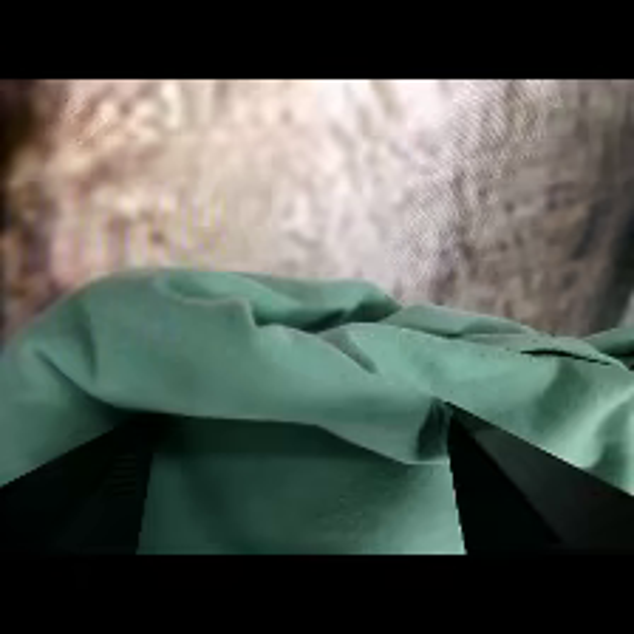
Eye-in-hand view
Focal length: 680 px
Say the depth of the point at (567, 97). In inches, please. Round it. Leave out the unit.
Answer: 8
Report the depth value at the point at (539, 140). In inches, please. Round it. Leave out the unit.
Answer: 8
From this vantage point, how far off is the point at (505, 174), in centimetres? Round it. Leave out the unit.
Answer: 20
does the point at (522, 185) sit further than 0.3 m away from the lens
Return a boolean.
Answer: False
